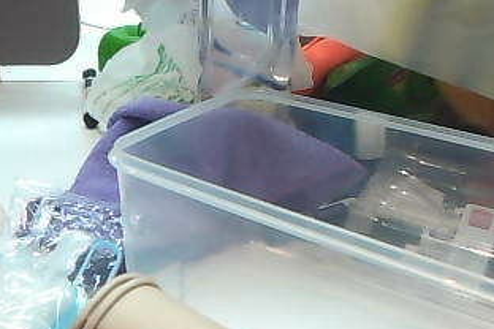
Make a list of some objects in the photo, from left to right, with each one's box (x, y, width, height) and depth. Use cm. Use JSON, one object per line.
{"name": "purple cloth", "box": [70, 96, 115, 108], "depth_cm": 46.0}
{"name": "purple cloth", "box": [141, 106, 226, 111], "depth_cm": 45.3}

